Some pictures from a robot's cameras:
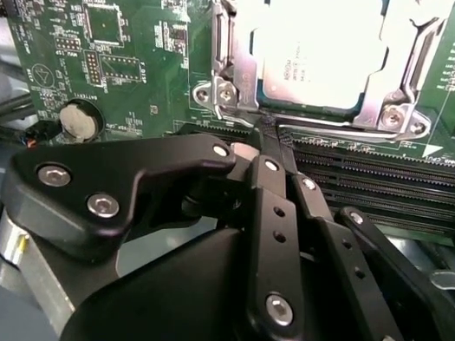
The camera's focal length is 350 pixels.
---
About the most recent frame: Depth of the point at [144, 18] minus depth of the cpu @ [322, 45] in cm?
2.0
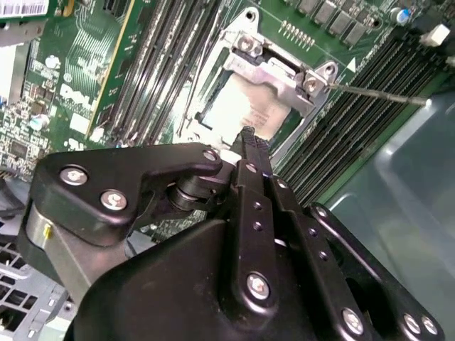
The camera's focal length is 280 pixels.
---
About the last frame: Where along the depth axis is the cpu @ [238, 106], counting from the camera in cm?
17.4
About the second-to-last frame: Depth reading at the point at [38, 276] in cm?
6.9
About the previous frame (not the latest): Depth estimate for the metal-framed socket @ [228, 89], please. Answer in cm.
14.5
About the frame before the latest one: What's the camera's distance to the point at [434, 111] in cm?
13.4
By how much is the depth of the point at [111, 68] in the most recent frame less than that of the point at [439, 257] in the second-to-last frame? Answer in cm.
2.5
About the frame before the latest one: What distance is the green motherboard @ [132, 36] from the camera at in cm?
15.1
